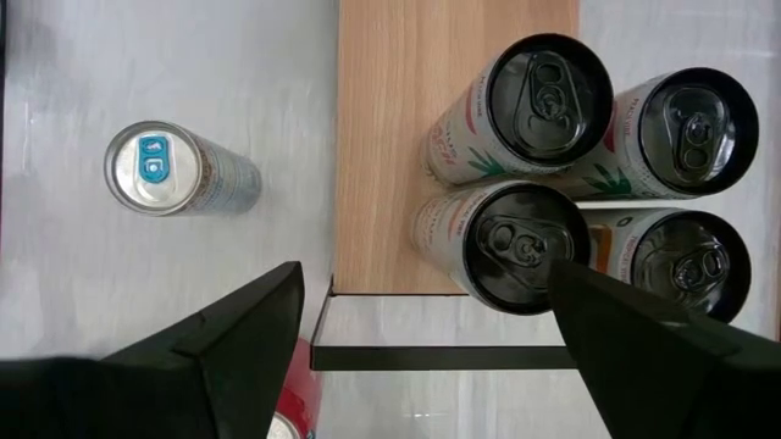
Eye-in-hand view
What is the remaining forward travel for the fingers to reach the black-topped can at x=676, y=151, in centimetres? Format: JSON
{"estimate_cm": 7.1}

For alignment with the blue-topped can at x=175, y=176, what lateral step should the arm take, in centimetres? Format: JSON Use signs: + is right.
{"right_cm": -12.7}

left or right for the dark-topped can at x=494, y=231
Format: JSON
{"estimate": "right"}

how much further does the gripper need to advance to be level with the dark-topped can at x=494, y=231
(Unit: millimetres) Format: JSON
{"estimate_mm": 53}

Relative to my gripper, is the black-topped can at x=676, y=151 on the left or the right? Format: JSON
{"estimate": "right"}

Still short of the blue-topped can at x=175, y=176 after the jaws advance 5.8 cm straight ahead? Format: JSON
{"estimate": true}

